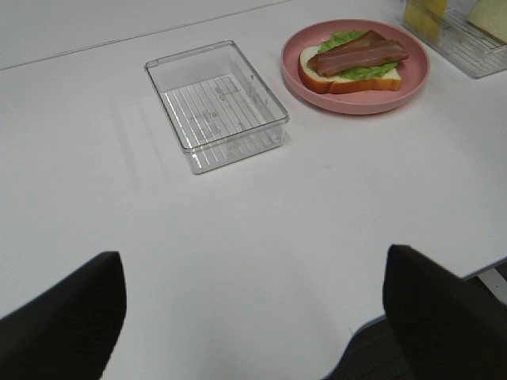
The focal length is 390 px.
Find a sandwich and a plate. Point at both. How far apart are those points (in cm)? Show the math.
Sandwich: at (356, 61), depth ≈ 54.6 cm
Plate: at (368, 102), depth ≈ 53.9 cm
Offset in the image plane ≈ 6.0 cm
Depth offset = 54.6 − 53.9 = 0.7 cm
Total distance = √(offset in the image plane² + depth offset²) = √(6.0² + 0.7²) = 6.0 cm
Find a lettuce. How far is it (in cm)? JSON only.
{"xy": [338, 39], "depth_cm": 59.6}
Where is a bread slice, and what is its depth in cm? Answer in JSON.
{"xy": [321, 85], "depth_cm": 54.6}
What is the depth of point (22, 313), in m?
0.083
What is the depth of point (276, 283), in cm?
37.5
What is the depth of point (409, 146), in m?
0.488
